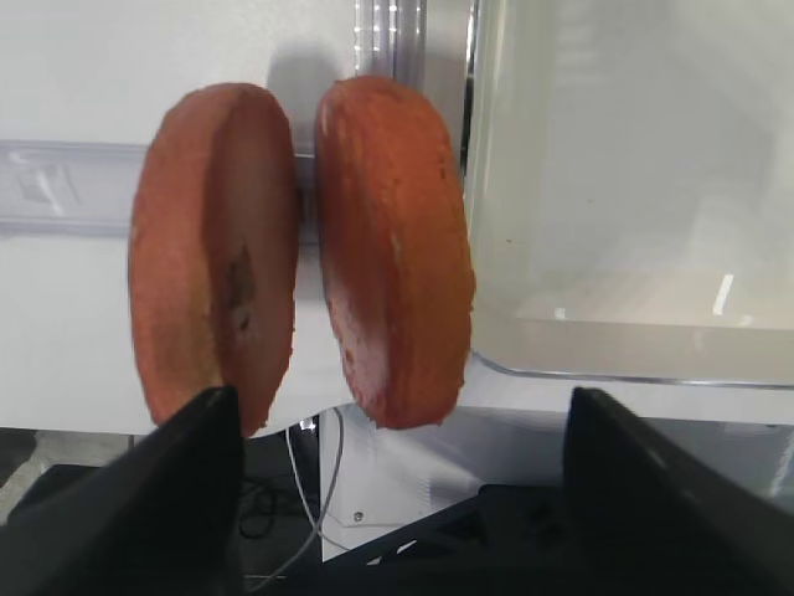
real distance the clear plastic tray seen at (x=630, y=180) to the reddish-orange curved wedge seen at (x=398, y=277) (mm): 121
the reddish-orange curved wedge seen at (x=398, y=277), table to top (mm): 96
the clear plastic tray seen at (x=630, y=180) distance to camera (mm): 209
